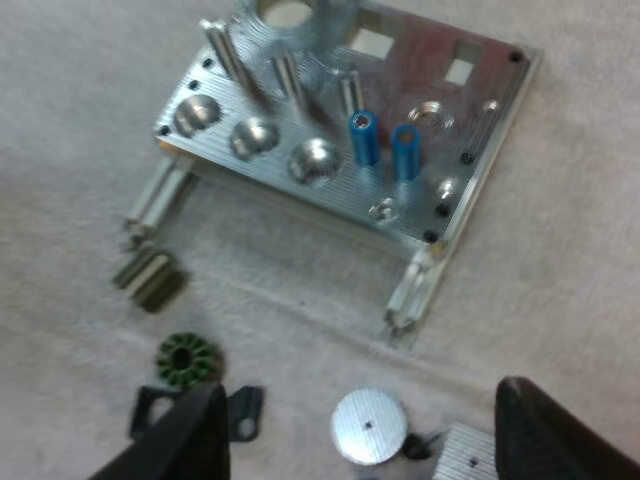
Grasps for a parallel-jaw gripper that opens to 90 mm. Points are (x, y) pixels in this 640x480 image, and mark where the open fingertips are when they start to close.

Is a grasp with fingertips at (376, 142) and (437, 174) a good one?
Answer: No

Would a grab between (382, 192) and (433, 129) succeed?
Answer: Yes

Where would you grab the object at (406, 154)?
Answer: [[400, 195], [411, 122]]

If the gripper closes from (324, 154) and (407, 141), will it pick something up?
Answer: No

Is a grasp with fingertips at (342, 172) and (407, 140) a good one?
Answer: No

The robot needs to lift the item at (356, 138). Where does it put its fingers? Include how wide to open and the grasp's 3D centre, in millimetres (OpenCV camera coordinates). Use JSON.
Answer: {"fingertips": [[332, 159], [391, 121]], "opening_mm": 51, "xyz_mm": [25, -78, 436]}

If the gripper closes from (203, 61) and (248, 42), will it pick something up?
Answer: Yes

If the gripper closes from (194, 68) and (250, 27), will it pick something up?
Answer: Yes

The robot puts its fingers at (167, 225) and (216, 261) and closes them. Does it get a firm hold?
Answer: No

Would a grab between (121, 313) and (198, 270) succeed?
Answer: Yes

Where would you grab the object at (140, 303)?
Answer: [[117, 259], [193, 311]]

